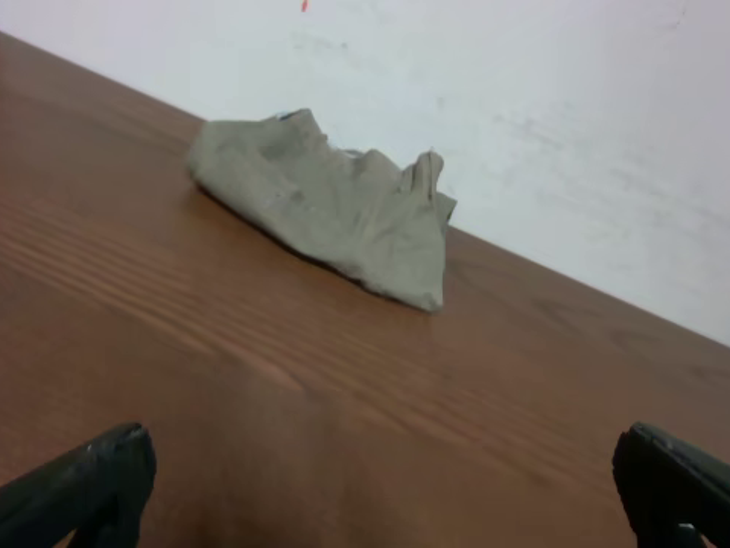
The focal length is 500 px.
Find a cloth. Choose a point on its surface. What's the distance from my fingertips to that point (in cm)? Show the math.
Where the fingertips would meet: pixel (383, 450), depth ≈ 9.5 cm
Cloth: pixel (359, 212), depth ≈ 46.2 cm
Ahead = object depth - fingertip depth = 46.2 - 9.5 = 36.7 cm
Right of the fingertips ≈ -2.6 cm
Down from the fingertips ≈ -9.3 cm
Straight-line distance = √(ahead² + right² + down²) = √(36.7² + (-2.6)² + (-9.3)²) = 37.9 cm
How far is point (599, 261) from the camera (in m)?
0.63
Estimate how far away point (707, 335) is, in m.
0.66
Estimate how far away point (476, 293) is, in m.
0.52
